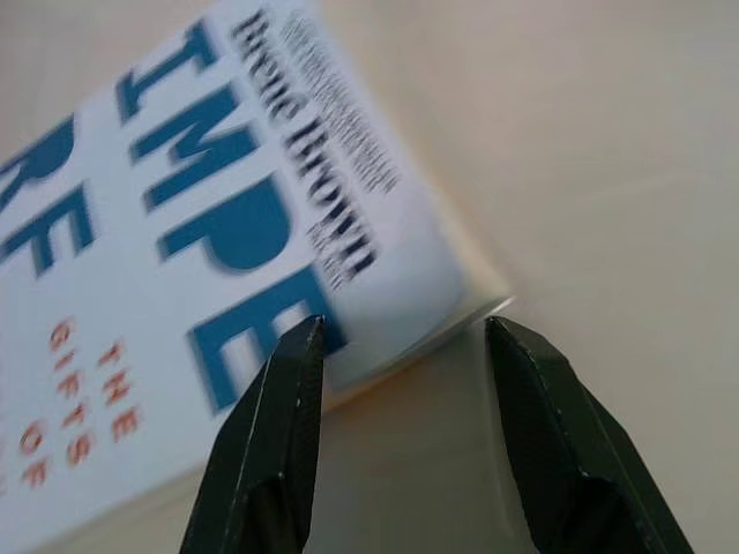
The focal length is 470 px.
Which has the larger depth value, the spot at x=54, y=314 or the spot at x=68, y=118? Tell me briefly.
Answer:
The spot at x=68, y=118, by depth.
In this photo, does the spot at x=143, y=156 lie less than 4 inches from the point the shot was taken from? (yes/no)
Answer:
No
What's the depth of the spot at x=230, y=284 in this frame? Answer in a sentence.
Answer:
It's about 4.6 inches away.
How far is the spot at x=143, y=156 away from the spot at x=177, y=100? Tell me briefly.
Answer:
About 0.8 inches apart.
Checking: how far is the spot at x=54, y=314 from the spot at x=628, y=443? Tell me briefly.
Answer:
approx 5.5 inches
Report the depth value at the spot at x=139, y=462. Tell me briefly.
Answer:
Approximately 4.3 inches.
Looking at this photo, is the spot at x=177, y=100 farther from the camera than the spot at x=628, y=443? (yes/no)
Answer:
Yes
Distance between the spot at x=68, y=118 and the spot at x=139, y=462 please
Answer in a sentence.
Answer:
My estimate is 4.7 inches.
